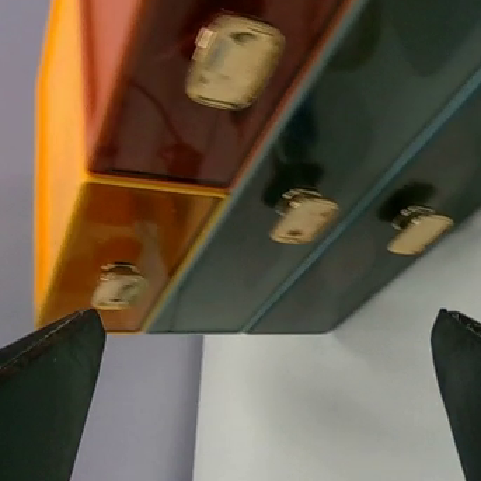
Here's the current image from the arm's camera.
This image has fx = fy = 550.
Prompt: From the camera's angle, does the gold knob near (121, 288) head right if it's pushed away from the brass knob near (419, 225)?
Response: no

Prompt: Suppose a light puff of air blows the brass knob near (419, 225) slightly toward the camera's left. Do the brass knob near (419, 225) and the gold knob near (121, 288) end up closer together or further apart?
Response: closer together

